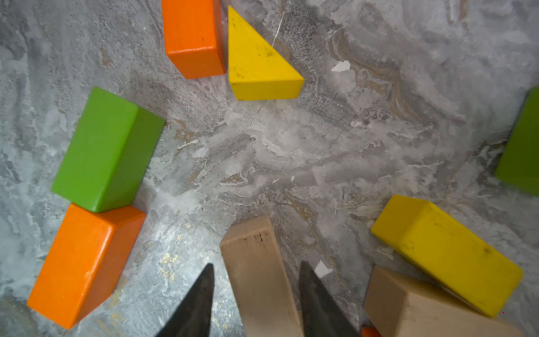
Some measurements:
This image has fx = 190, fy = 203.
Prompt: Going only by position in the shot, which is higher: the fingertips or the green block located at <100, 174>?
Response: The green block located at <100, 174>

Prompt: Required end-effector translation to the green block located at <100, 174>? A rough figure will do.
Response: Left by 4 inches, then up by 1 inch, then forward by 1 inch

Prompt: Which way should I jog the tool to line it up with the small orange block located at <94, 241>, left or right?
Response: Left

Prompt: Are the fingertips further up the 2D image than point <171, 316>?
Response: Yes

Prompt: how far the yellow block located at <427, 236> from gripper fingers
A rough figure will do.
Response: 4 inches

